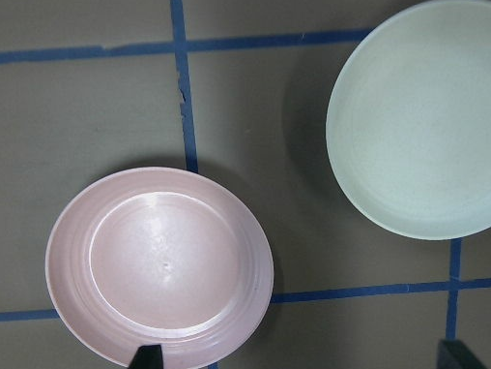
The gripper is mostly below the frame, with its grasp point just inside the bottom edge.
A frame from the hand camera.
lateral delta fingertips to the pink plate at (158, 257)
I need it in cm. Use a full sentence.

To line the gripper up with the pink plate at (158, 257), it needs to move 10.6 cm to the left.

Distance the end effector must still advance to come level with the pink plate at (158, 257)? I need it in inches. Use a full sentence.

Ignoring sideways offset, the pink plate at (158, 257) is ahead of the fingertips along the approach axis by 9.3 in.

